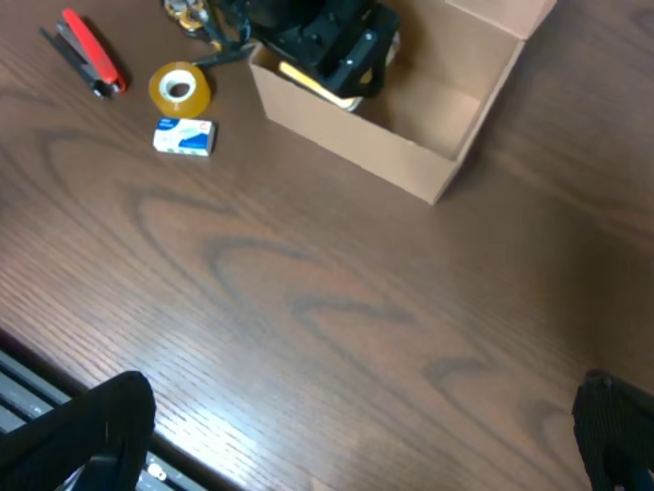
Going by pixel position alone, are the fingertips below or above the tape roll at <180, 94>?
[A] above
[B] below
B

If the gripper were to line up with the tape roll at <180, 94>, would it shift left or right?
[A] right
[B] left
B

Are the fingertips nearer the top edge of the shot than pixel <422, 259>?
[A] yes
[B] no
B

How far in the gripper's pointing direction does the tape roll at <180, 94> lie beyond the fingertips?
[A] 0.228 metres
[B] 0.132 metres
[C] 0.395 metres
C

